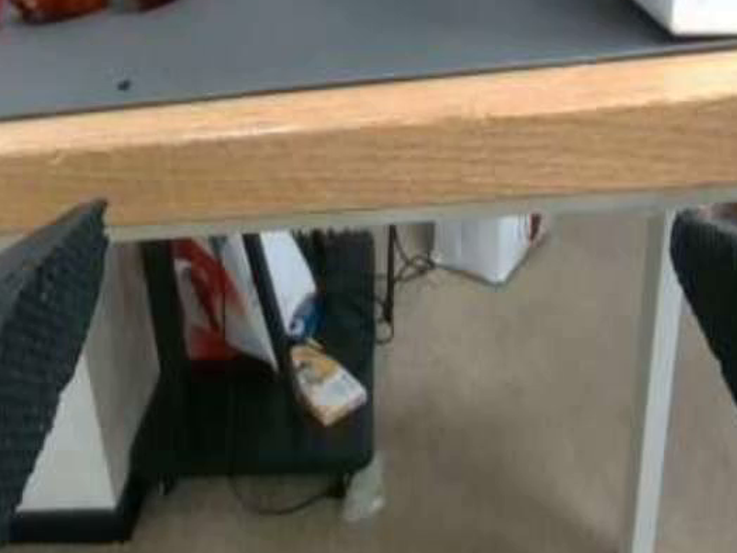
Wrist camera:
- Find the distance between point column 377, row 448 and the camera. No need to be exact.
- Looking through the camera, point column 377, row 448 is about 4 feet away.
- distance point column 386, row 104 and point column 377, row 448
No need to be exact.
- Taking depth into account, point column 386, row 104 and point column 377, row 448 are 4 feet apart.
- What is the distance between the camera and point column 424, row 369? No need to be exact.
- The distance between the lens and point column 424, row 369 is 5 feet.
